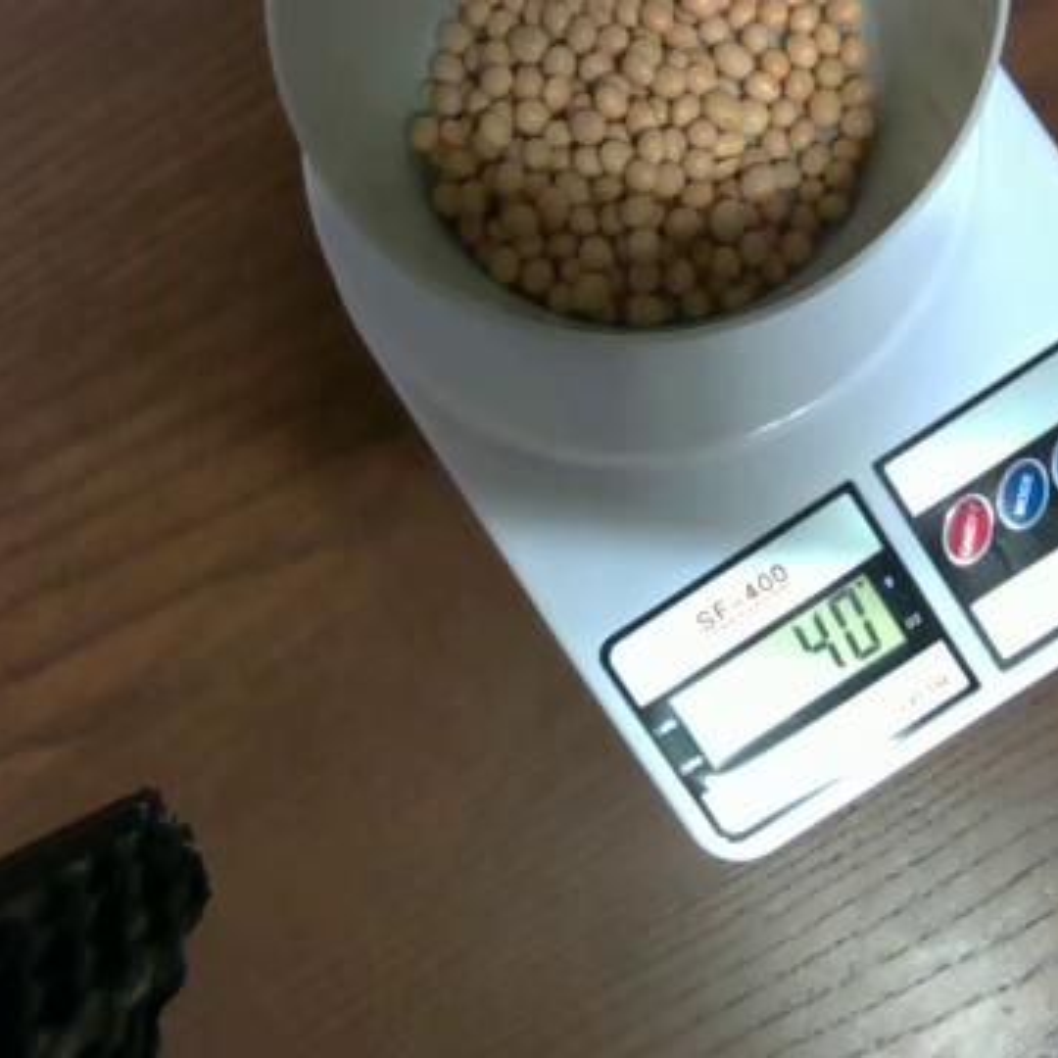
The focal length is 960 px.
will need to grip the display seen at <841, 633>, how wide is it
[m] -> Maybe 0.017 m.
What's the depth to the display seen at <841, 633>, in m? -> About 0.212 m.
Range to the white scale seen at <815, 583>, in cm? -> It's about 21.1 cm away.
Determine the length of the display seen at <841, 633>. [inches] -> I'd guess 2.0 in.
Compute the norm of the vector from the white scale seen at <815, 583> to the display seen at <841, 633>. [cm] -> About 1.3 cm, straight-line.
